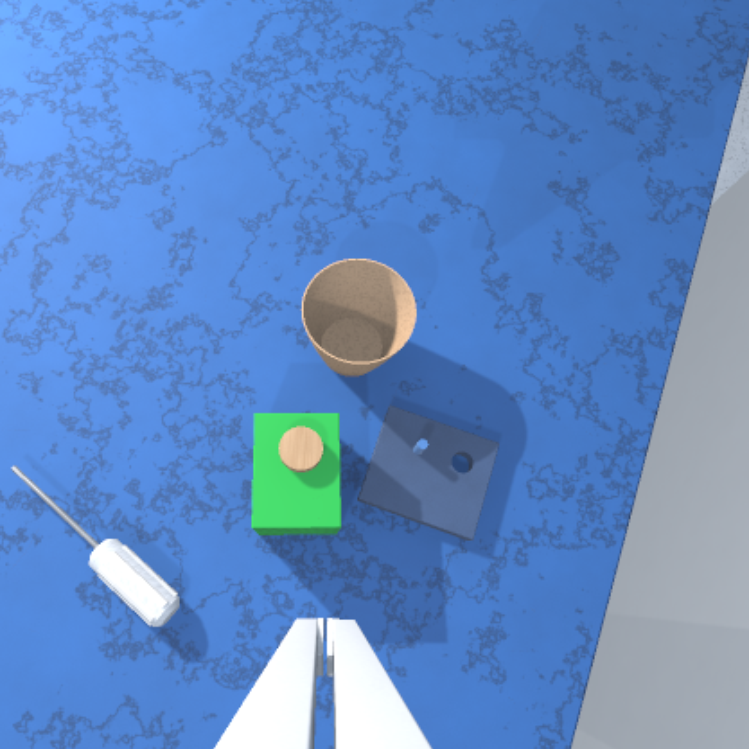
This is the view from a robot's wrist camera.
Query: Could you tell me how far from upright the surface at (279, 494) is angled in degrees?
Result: 90
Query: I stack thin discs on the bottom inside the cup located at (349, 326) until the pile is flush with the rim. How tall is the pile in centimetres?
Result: 5.7
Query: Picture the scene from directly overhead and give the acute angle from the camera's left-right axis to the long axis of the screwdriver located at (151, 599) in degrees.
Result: 38
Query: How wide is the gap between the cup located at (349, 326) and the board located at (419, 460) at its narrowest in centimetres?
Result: 2.5
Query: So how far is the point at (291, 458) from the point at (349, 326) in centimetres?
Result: 12.3
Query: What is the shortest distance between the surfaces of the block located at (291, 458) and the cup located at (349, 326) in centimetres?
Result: 2.9
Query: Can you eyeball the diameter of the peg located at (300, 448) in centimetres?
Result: 2.4
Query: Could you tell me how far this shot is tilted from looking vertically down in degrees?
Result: 20
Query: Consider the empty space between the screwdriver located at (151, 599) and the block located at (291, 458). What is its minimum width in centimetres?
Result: 5.6
